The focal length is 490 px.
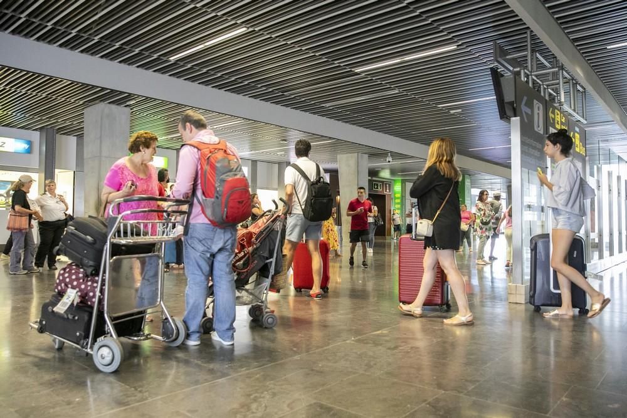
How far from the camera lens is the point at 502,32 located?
6.98 meters

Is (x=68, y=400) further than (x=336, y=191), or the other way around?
(x=336, y=191)

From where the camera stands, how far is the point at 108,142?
32.8 feet

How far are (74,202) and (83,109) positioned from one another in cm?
510

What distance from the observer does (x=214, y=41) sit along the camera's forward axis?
7457 mm

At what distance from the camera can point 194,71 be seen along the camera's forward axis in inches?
356

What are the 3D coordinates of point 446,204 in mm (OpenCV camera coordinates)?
(1125, -37, 4148)

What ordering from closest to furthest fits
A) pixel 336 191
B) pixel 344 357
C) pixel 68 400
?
pixel 68 400
pixel 344 357
pixel 336 191

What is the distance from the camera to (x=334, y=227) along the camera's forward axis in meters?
10.2

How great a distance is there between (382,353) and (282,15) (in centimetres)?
499

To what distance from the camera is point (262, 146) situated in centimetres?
1681

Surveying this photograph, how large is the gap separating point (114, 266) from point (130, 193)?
66 centimetres

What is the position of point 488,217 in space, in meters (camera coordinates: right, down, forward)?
(3.61, 0.18, 10.08)

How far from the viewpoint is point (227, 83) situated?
9867 millimetres

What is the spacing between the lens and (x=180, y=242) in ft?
27.9

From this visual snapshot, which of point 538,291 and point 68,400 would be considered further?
point 538,291

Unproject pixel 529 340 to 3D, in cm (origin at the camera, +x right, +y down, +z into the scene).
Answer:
(156, 95, 352)

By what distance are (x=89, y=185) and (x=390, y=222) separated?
22.4m

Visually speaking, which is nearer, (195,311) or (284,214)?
(195,311)

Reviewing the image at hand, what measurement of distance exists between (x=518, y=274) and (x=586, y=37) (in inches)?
158

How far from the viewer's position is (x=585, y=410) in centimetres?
217

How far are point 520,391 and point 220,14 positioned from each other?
587 centimetres

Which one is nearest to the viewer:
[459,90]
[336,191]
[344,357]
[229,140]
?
[344,357]
